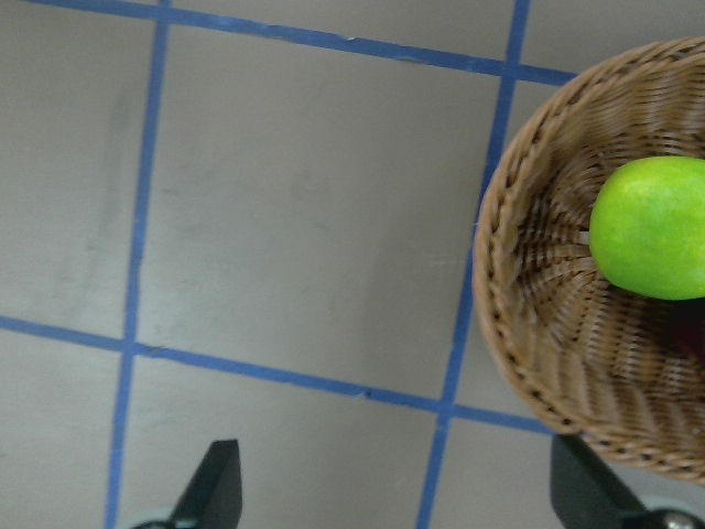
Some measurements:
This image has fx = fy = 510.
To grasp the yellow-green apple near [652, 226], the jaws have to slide right.
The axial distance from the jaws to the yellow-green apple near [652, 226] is 5.0 inches.
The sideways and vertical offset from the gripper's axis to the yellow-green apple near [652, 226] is 5.9 inches to the right and 2.6 inches up.
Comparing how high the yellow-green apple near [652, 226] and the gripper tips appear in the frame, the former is higher.
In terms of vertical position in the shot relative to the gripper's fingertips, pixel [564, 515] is further down.
